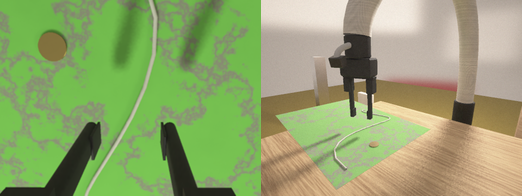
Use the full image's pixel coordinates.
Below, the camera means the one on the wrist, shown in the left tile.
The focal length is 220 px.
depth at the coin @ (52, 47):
0.193 m
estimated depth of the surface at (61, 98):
0.208 m
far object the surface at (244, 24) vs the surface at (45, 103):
The surface at (45, 103)
